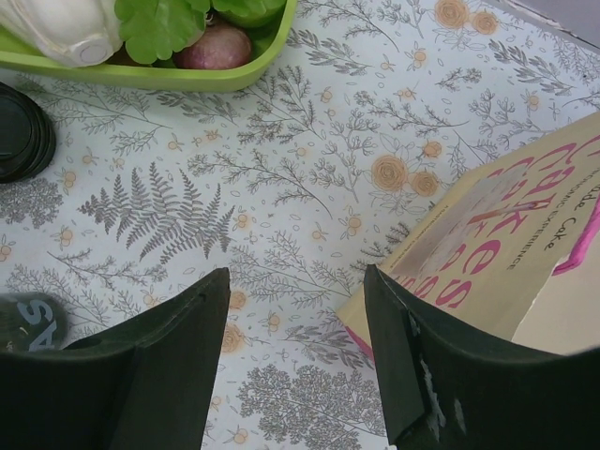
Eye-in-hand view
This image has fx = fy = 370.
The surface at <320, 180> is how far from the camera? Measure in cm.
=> About 39.1cm.
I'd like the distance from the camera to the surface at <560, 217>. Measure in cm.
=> About 15.7cm.
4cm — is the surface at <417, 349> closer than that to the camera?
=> No.
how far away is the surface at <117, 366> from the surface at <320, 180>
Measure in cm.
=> About 34.3cm.
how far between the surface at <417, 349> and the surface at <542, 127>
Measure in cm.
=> About 43.3cm.
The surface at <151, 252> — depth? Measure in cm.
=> About 37.4cm.
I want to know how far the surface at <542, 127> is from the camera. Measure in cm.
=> About 41.0cm.
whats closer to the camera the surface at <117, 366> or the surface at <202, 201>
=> The surface at <117, 366>.
